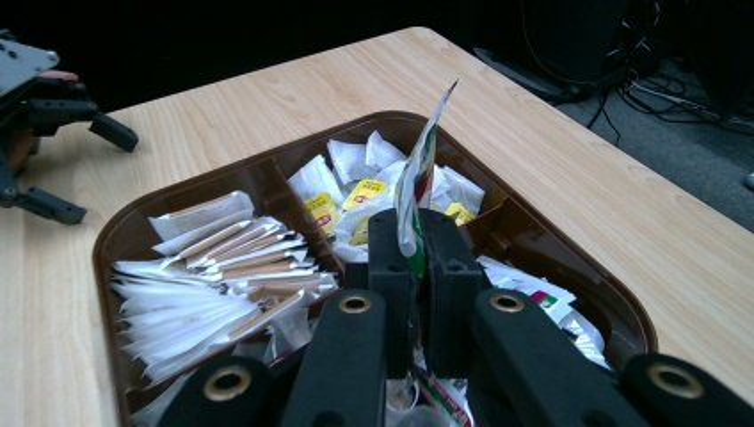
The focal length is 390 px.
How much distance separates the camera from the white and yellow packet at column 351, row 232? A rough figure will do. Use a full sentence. The white and yellow packet at column 351, row 232 lies at roughly 26 cm from the camera.
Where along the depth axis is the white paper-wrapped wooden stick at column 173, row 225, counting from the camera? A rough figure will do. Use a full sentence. The estimated depth of the white paper-wrapped wooden stick at column 173, row 225 from the camera is 27 cm.
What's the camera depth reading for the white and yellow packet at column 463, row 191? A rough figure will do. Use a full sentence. The distance from the camera to the white and yellow packet at column 463, row 191 comes out to 29 cm.
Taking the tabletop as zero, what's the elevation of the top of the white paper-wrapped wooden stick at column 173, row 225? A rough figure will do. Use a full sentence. The top of the white paper-wrapped wooden stick at column 173, row 225 is 5 cm above the tabletop.
